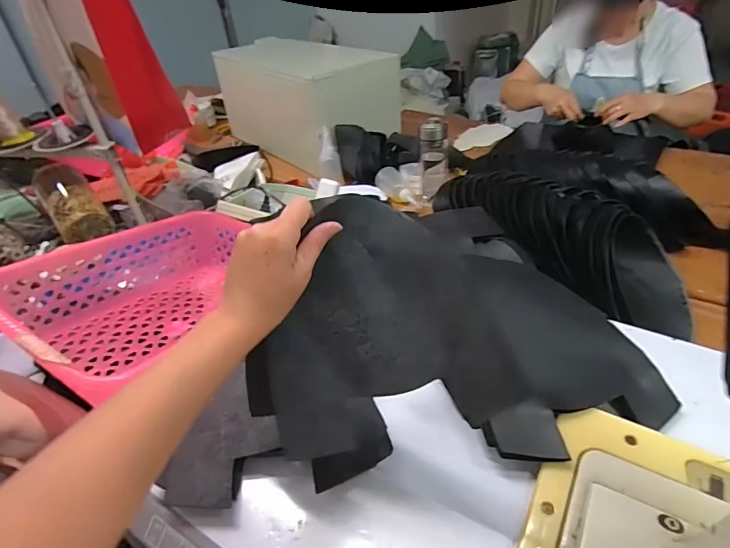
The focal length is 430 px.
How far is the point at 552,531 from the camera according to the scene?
1.290ft

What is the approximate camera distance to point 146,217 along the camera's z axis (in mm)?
1042

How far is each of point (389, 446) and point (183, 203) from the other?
0.826 metres

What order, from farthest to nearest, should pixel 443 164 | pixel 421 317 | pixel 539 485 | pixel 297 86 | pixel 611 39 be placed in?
pixel 611 39 > pixel 297 86 > pixel 443 164 > pixel 539 485 > pixel 421 317

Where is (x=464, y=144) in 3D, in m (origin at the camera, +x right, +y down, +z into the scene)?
(0.313, -0.408, 1.370)

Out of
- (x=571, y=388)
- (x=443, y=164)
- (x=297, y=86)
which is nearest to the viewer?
(x=571, y=388)

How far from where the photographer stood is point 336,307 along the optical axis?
0.383m

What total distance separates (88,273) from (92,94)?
1.178 feet

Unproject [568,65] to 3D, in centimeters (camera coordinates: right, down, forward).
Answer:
(64.2, -65.8, 137.0)

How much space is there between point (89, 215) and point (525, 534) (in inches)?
37.75

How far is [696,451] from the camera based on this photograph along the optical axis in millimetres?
434

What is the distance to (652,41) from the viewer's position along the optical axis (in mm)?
1255

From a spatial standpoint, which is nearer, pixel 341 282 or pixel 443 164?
pixel 341 282

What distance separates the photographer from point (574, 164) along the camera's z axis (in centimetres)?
89.4

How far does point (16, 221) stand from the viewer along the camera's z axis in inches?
40.59

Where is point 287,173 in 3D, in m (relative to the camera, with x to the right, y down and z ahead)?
(-0.245, -0.318, 1.368)

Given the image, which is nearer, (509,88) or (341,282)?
(341,282)

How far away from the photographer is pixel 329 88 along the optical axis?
1091mm

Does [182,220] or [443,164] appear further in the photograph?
[443,164]

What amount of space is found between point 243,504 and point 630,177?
844mm

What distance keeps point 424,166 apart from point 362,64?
0.324 m

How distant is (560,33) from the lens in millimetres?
1347

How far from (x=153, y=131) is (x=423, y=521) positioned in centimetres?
86.6
